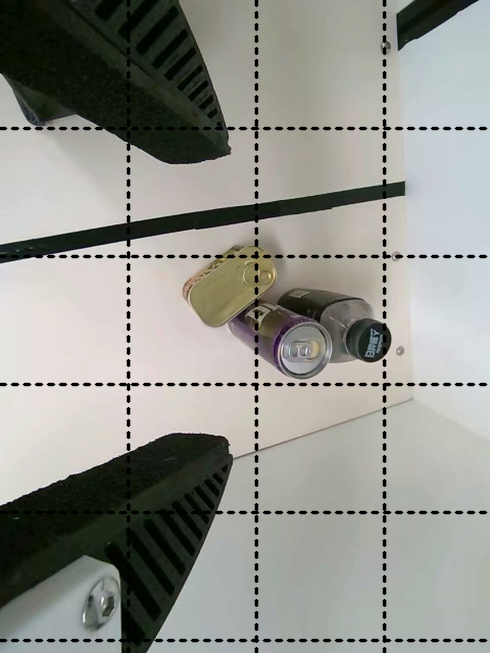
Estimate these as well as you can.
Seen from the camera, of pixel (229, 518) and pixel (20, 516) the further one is pixel (229, 518).
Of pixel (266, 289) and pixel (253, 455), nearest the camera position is pixel (266, 289).
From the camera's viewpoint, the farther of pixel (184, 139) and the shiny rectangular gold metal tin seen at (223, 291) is the shiny rectangular gold metal tin seen at (223, 291).
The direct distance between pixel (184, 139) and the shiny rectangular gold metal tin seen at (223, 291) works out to 33.7 centimetres.
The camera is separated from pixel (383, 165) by 52.0 centimetres.
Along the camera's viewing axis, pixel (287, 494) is 46.6 centimetres out.
